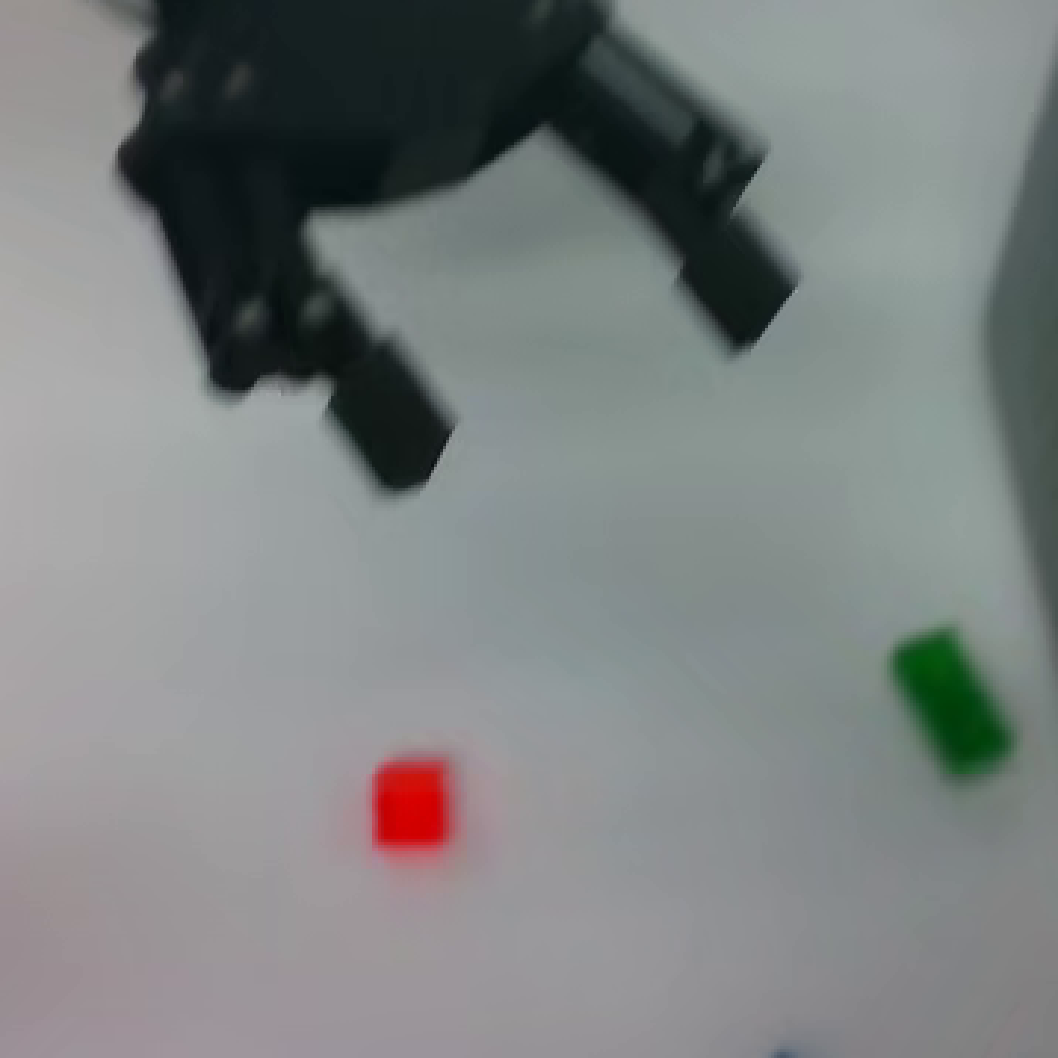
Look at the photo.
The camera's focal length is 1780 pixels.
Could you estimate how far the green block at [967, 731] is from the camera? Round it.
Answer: 40 cm
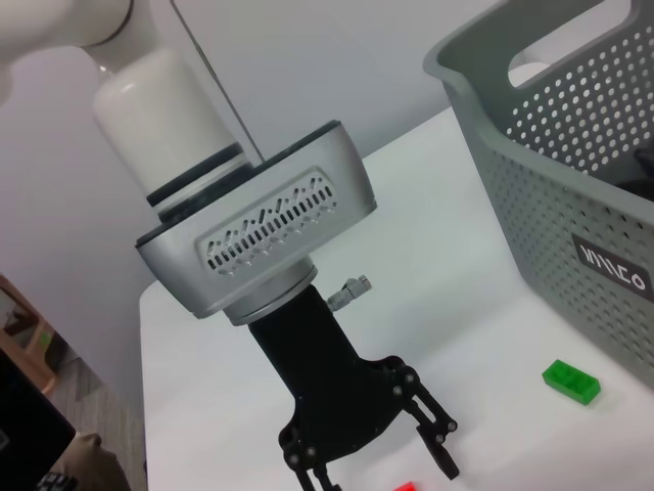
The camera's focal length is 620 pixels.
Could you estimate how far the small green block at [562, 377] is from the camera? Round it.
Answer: 39 cm
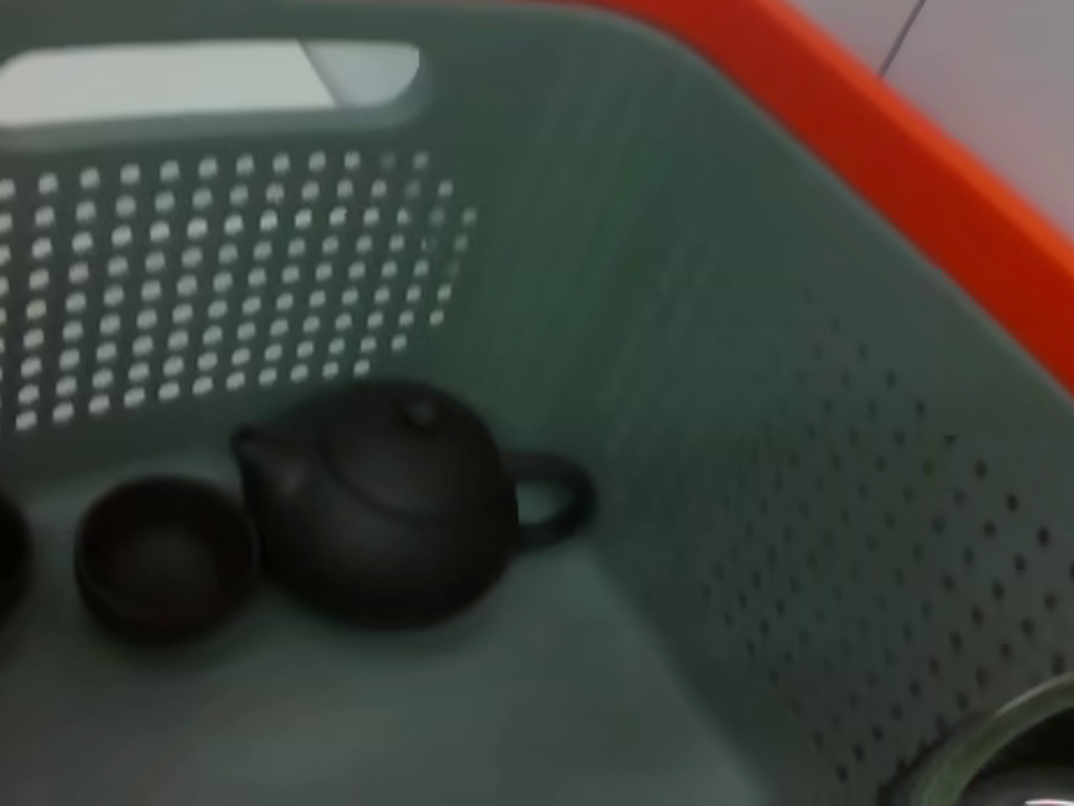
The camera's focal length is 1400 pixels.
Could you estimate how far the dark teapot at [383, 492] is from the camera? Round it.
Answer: 38 cm
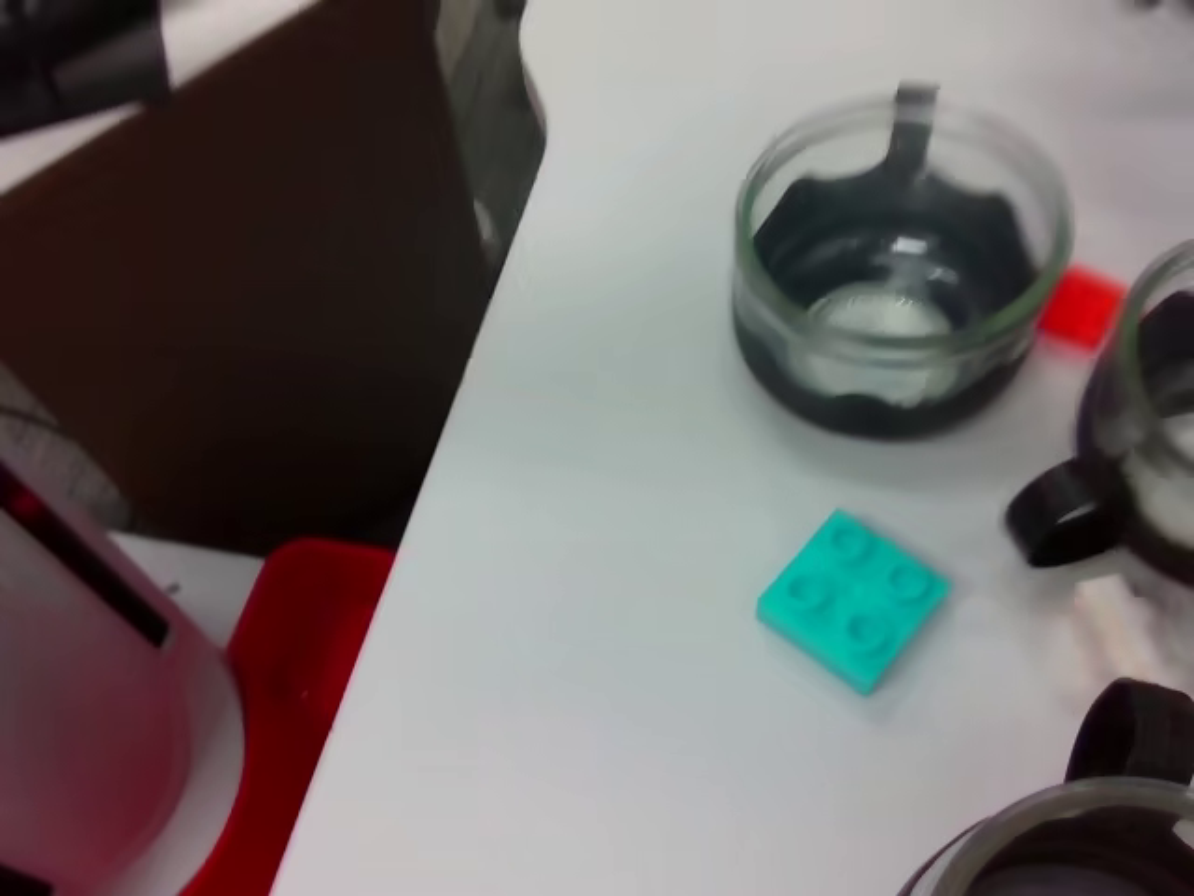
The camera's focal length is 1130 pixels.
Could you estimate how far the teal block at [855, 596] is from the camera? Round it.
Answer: 25 cm
